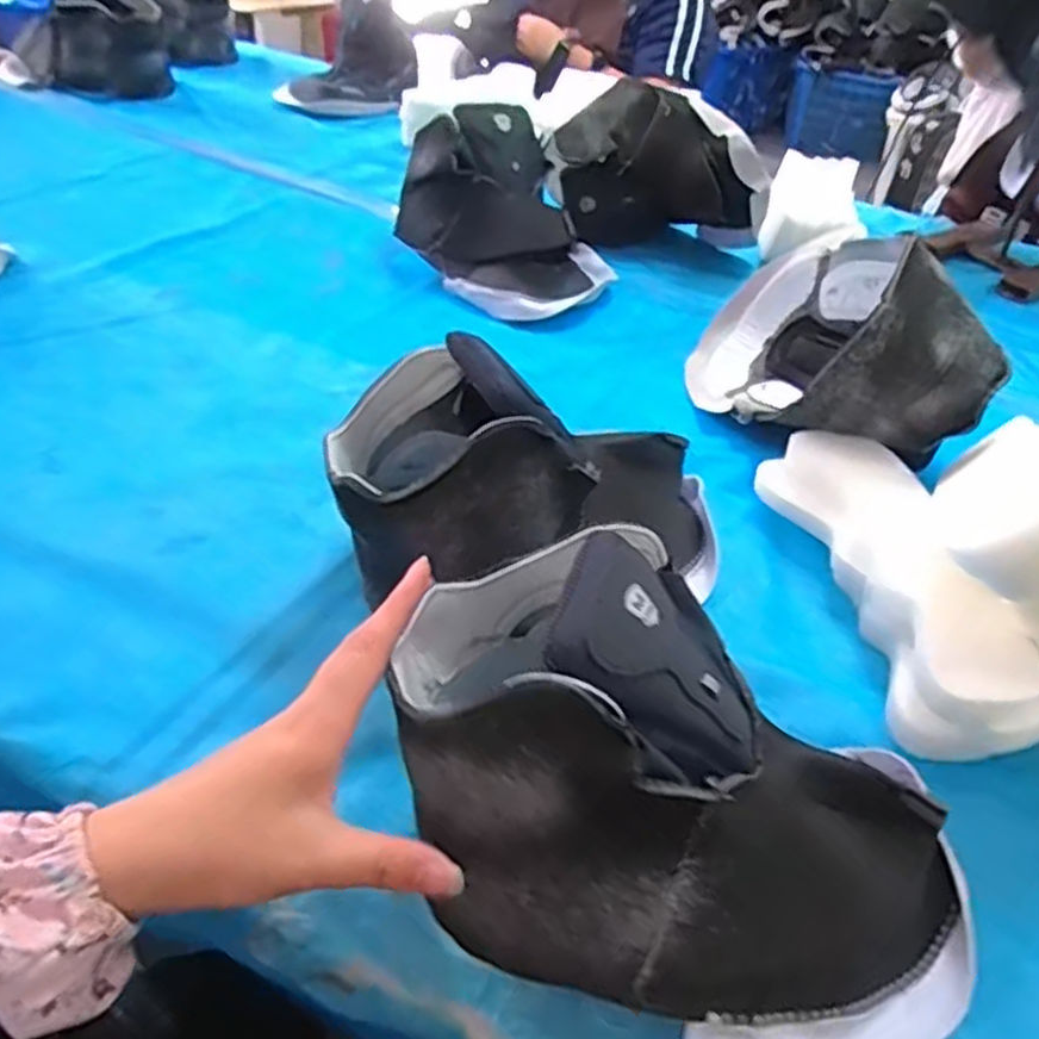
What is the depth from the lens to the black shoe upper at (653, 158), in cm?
98.2
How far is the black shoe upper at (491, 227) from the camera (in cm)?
88.3
